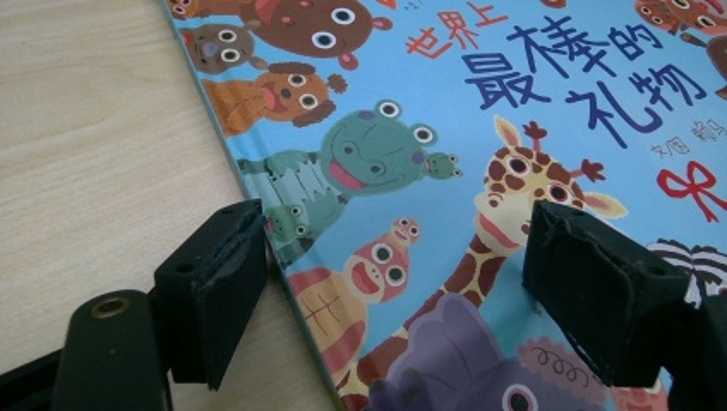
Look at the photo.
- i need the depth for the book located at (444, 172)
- 5.9 in
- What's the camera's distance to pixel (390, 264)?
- 4.5 in
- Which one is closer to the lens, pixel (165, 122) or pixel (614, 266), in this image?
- pixel (614, 266)
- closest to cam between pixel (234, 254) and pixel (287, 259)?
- pixel (234, 254)
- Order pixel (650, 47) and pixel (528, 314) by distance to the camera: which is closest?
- pixel (528, 314)
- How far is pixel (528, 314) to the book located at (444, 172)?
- 2.4 in
